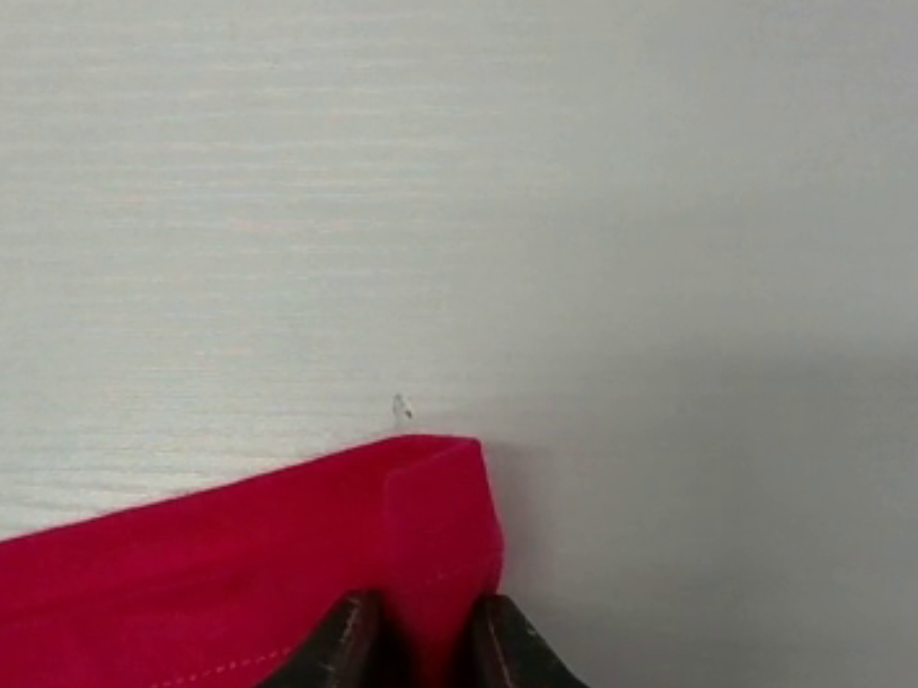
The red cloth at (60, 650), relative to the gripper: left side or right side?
The red cloth at (60, 650)? left.
